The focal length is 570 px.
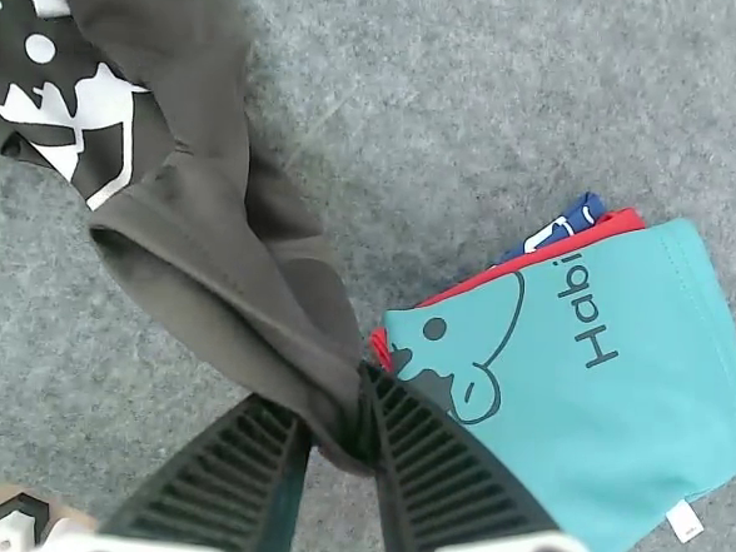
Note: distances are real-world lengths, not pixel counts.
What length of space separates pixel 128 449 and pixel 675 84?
1.143ft

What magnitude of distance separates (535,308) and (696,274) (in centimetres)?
8.6

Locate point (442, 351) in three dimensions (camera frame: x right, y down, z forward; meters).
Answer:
(0.032, 0.032, 0.243)

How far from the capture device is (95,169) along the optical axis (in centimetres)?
22.3

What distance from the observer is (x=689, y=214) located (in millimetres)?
333

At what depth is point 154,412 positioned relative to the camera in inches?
10.63

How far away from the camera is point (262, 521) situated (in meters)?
0.085

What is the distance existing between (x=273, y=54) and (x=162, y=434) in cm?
18.8

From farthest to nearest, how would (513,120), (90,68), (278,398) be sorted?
1. (513,120)
2. (90,68)
3. (278,398)

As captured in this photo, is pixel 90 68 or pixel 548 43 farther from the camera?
pixel 548 43

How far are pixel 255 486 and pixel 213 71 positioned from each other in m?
0.186

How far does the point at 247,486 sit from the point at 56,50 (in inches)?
7.85

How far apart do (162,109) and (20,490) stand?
18.4 cm

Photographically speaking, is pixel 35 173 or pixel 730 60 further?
pixel 730 60

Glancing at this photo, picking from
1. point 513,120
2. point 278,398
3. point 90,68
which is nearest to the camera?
point 278,398

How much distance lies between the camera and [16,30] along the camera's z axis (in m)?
0.216

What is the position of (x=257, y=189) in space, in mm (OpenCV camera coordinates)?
(-47, -36, 239)

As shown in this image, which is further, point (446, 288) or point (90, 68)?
point (446, 288)

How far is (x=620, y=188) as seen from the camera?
0.320m

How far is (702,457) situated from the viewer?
0.884ft

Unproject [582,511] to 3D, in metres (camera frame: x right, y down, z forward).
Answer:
(0.094, 0.103, 0.248)

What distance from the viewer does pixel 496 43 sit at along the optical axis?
293mm

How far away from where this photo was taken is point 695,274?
0.278 m
